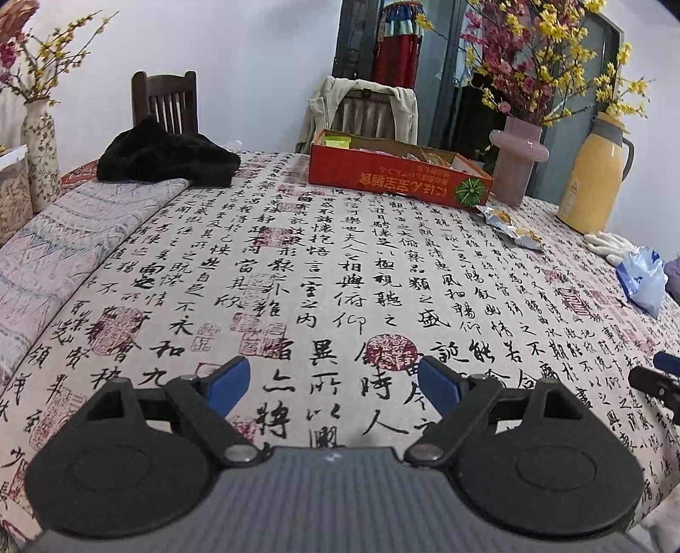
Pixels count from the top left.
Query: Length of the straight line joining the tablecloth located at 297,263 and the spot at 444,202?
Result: 342 mm.
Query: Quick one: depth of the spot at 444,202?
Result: 529 mm.
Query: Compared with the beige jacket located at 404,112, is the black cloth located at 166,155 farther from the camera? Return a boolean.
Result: False
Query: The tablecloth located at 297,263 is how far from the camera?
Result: 310 mm.
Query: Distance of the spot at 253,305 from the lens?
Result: 249 mm.
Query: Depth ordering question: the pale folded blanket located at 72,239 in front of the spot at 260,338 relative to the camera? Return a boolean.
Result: False
